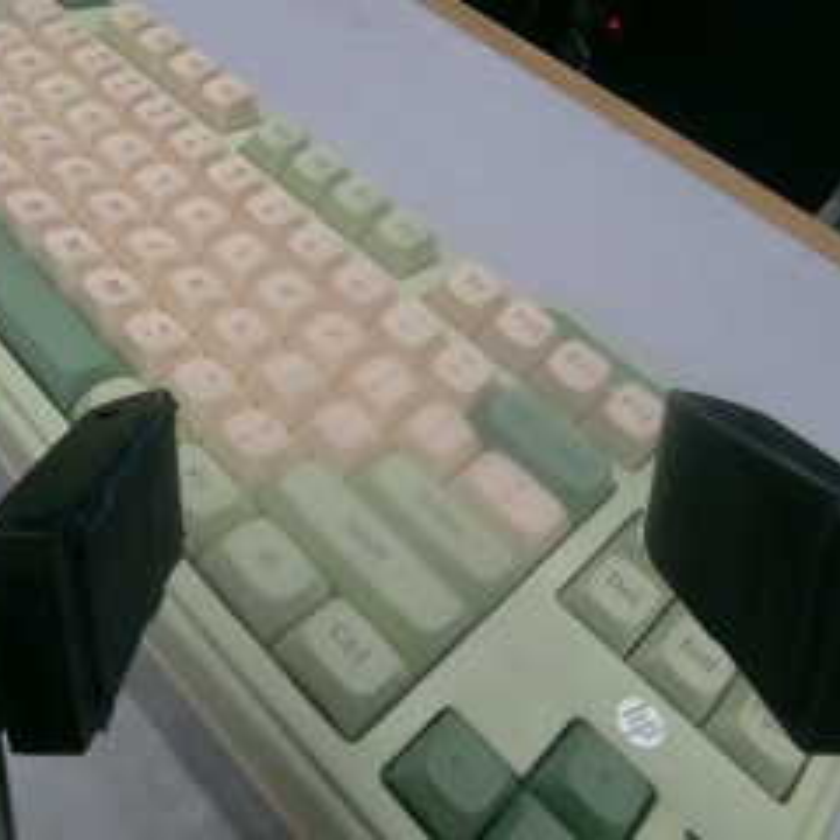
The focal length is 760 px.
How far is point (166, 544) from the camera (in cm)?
9.3
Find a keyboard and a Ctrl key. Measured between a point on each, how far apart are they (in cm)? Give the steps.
Keyboard: pixel (435, 656), depth ≈ 15.1 cm
Ctrl key: pixel (348, 673), depth ≈ 14.0 cm
Offset in the image plane ≈ 1.7 cm
Depth offset = 15.1 - 14.0 = 1.1 cm
Distance = √(offset in the image plane² + depth offset²) = √(1.7² + 1.1²) = 2.0 cm
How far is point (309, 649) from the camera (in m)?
0.142
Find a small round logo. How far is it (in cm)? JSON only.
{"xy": [638, 715], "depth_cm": 15.4}
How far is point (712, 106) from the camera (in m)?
1.579
